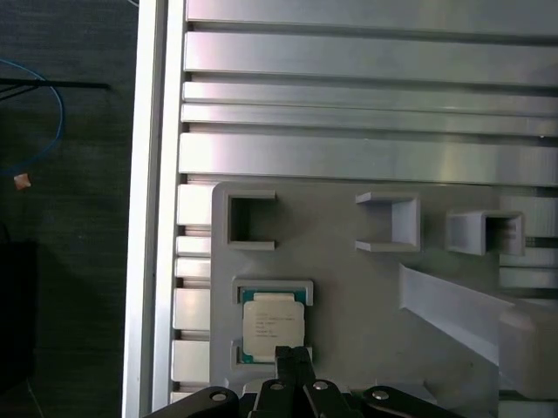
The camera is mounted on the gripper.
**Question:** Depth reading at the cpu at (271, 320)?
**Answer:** 240 mm

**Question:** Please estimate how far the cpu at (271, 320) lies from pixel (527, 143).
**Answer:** 240 mm

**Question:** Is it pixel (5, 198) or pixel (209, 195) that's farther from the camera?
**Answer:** pixel (5, 198)

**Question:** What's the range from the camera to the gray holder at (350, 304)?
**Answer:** 256 mm

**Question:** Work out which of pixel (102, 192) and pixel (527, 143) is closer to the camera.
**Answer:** pixel (527, 143)

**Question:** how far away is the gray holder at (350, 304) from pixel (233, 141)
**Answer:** 151 mm

